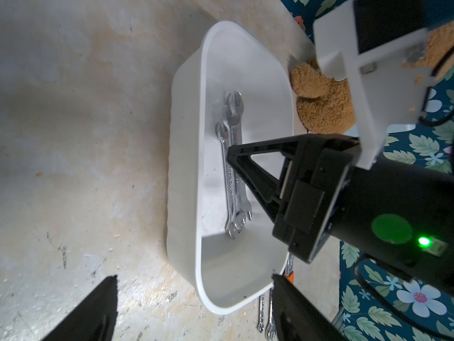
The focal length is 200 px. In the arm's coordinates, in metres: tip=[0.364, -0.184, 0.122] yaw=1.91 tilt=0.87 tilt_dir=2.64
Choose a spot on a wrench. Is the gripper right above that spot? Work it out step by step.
Wrench: pixel (259, 325)
Where the gripper would land: (123, 240)
Error right in the image ≈ 0.218 m
Error up in the image ≈ -0.164 m
Image right, in the arm's axes = (cos(yaw), sin(yaw)) = (cos(1.91), sin(1.91)) = (-0.333, 0.943)
Image up, in the arm's axes = (-sin(yaw), cos(yaw)) = (-0.943, -0.333)
Move = error right × image right + error up × image up = 0.218 × (-0.333, 0.943) + (-0.164) × (-0.943, -0.333) = (0.082, 0.260) m
Target = tip + move = (0.364, -0.184) + (0.082, 0.260) = (0.446, 0.076) m
Length of the move = √(0.082² + 0.260²) = 0.273 m
Lined up (within 0.02 m)? 0.273 ≥ 0.02, so no
